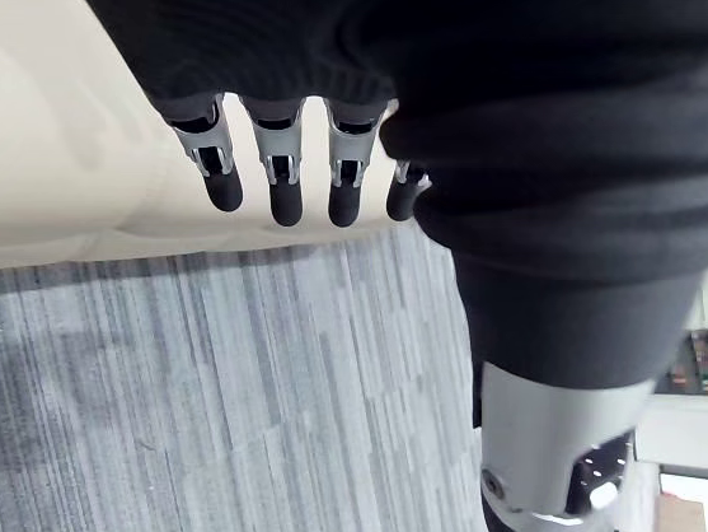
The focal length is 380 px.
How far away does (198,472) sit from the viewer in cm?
68.6

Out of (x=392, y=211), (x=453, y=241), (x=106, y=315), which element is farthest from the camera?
(x=106, y=315)

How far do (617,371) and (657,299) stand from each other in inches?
0.58

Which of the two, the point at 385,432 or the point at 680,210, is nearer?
the point at 680,210

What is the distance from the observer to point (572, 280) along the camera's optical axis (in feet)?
0.198

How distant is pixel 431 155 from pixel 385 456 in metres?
1.121

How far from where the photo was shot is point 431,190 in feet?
0.234

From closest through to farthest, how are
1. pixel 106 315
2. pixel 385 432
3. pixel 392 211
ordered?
1. pixel 392 211
2. pixel 106 315
3. pixel 385 432

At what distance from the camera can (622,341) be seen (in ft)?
0.209

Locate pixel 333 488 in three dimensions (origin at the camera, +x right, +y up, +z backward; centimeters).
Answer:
(-4.8, -53.1, -91.6)

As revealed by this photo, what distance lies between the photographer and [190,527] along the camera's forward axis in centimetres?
65.8

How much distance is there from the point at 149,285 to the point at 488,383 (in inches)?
27.78

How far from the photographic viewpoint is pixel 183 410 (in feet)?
2.242

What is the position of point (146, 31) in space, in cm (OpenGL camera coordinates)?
(-3.8, 4.3, -7.2)

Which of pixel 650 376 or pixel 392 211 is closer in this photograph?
pixel 650 376

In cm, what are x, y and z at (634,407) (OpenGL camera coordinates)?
(5.4, -2.7, -7.2)

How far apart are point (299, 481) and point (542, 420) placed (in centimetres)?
90.8

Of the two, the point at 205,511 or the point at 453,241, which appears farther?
the point at 205,511

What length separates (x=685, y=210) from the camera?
2.10 inches

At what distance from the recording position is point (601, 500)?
8.1 cm

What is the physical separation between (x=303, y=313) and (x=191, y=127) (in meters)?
0.807

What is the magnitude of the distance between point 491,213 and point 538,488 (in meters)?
0.064

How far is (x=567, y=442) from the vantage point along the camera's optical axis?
0.246 feet
